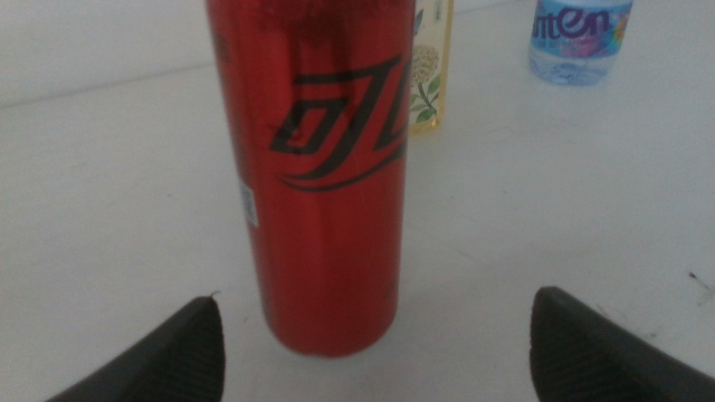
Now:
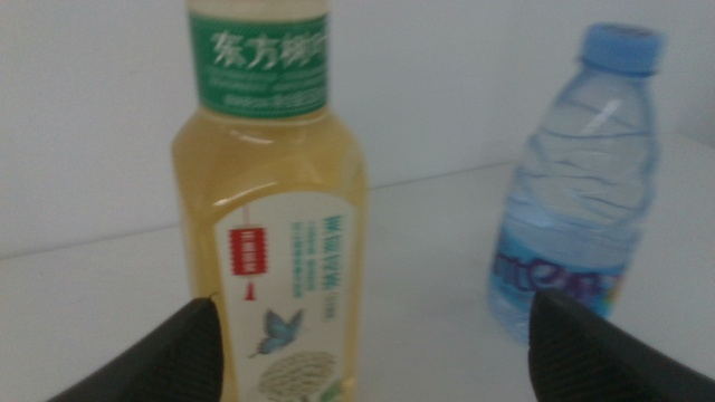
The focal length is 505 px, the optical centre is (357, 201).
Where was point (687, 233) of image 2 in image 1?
[683, 34]
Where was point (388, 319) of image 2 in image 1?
[456, 83]
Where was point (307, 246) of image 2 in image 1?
out of view
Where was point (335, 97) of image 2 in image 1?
out of view
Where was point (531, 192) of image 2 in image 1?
out of view
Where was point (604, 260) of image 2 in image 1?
[613, 5]
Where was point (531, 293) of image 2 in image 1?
[562, 36]
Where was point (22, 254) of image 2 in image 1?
[183, 63]
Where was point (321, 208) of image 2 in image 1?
out of view
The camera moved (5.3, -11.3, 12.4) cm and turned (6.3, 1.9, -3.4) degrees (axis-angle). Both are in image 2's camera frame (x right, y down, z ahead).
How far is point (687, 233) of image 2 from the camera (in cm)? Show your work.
Match in image 1: (683, 34)
Lens distortion: small
Without the rotation = (683, 34) rotated by (-6.3, -1.9, 3.4) degrees = (659, 114)
Shift in y = 114 - 233 = -119 px
Pixels from centre = 114 - 201 = -87 px
Depth = (focal length * move down - pixels from centre * move ahead) / shift = (505 * (-11.3) - (-87) * 12.4) / (-119) = (-5706.5 - (-1078.8)) / (-119) = -4627.7 / (-119) = 38.9 cm
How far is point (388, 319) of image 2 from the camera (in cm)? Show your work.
Match in image 1: (456, 83)
Lens distortion: small
Without the rotation = (456, 83) rotated by (-6.3, -1.9, 3.4) degrees = (442, 146)
Shift in y = 146 - 319 = -173 px
Pixels from centre = 146 - 201 = -55 px
Depth = (focal length * move down - pixels from centre * move ahead) / shift = (505 * (-11.3) - (-55) * 12.4) / (-173) = (-5706.5 - (-682)) / (-173) = -5024.5 / (-173) = 29.0 cm
